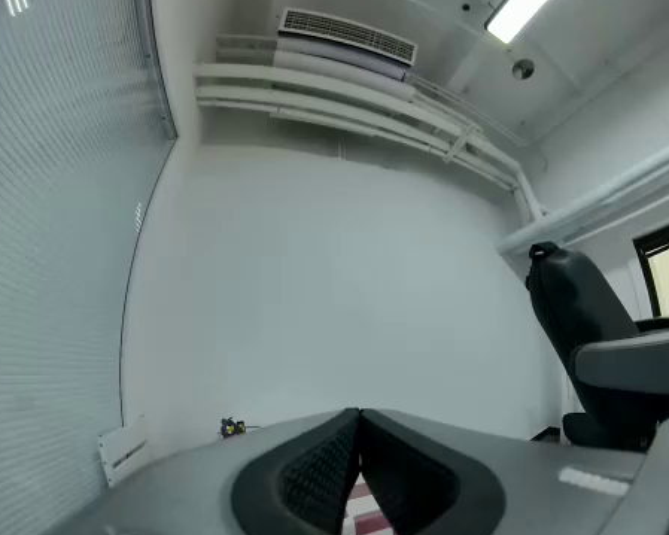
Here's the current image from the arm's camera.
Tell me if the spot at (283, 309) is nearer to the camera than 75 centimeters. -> no
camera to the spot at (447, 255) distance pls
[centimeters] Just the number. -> 167.1
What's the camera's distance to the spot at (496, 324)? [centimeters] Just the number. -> 155.6
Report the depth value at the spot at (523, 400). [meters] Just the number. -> 1.346
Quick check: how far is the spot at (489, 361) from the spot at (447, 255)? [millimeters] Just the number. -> 913
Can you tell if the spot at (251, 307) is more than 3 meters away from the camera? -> no
